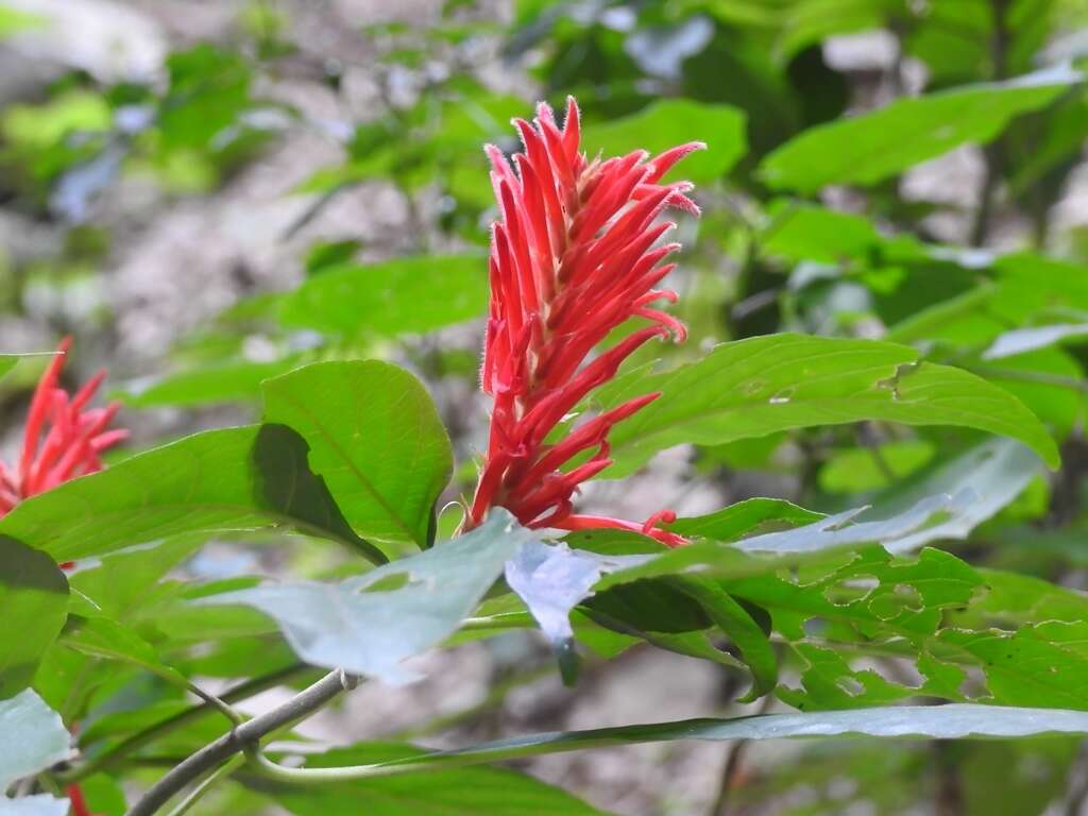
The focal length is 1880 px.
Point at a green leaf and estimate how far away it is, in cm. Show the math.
Pixel: (808, 396)
Opposite edges: (605, 400), (1013, 396)
Span in the image = √((1013 - 605)² + (400 - 396)²) = 408 px
Real span ≈ 11.5 cm
Depth = focal length × real span / span in the image = 1880 × 11.5 / 408 = 53.0 cm
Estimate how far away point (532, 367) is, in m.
0.499
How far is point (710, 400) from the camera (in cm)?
53.2
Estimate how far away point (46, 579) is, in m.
0.470
